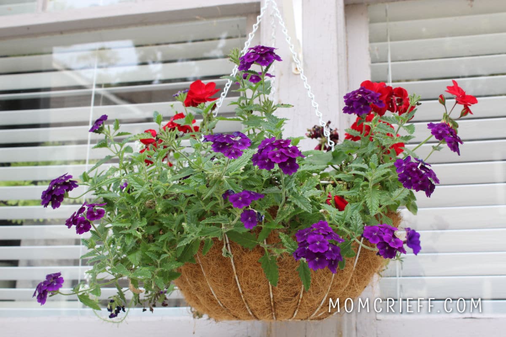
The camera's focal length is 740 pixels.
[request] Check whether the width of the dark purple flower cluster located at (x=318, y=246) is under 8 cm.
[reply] Yes
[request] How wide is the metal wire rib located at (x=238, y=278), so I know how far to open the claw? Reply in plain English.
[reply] From the image, the width of the metal wire rib located at (x=238, y=278) is estimated at 0.3 cm.
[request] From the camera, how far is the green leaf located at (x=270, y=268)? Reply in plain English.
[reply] In this image, the depth of the green leaf located at (x=270, y=268) is roughly 98.8 cm.
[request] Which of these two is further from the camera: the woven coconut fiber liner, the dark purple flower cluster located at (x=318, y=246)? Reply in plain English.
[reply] Looking at the woven coconut fiber liner and the dark purple flower cluster located at (x=318, y=246), the one further back is the woven coconut fiber liner.
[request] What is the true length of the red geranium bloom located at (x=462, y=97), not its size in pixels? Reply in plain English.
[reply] Tip to tip, the red geranium bloom located at (x=462, y=97) measures about 5.6 cm.
